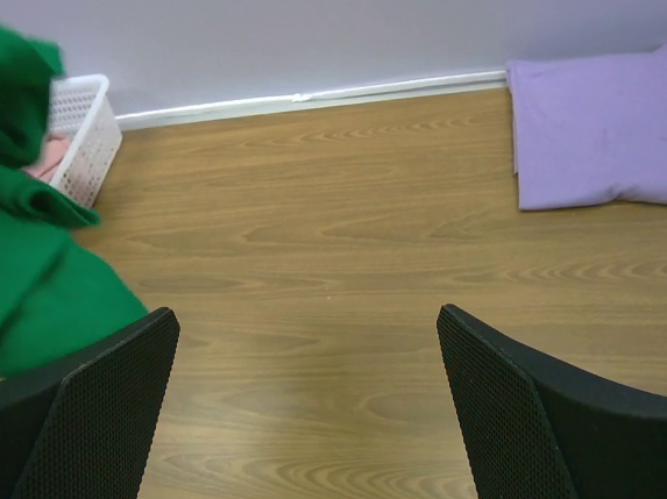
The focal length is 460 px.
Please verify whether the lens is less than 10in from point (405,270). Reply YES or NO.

NO.

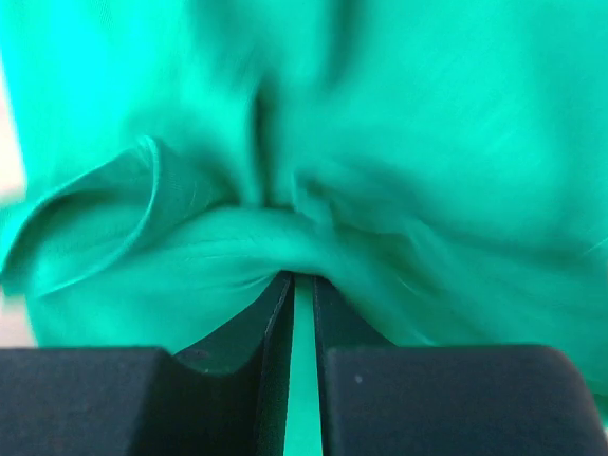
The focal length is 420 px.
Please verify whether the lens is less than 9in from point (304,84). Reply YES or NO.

YES.

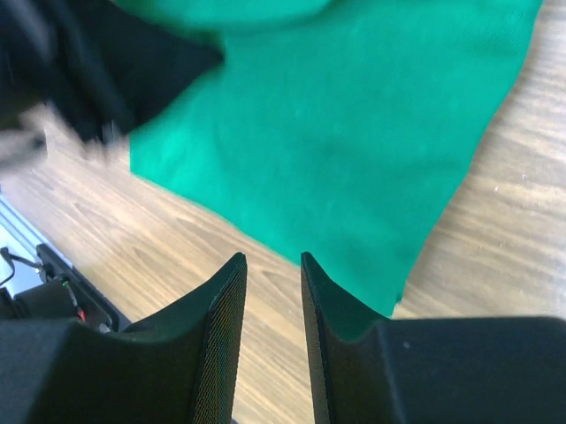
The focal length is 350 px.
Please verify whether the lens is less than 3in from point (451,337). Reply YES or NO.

YES.

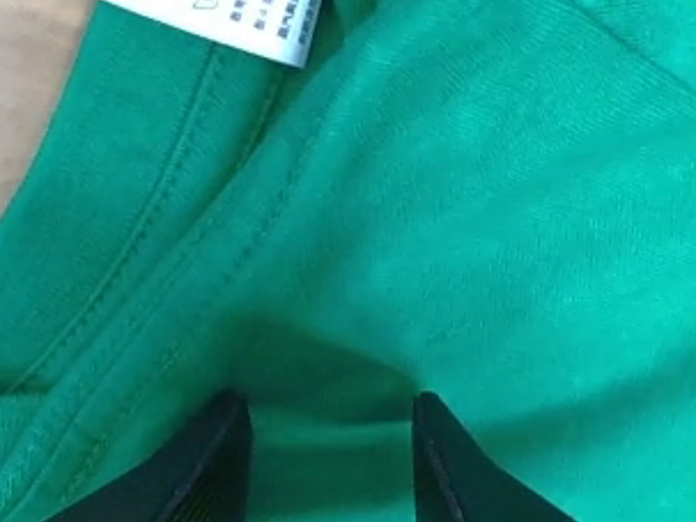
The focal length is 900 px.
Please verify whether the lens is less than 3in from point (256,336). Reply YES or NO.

NO.

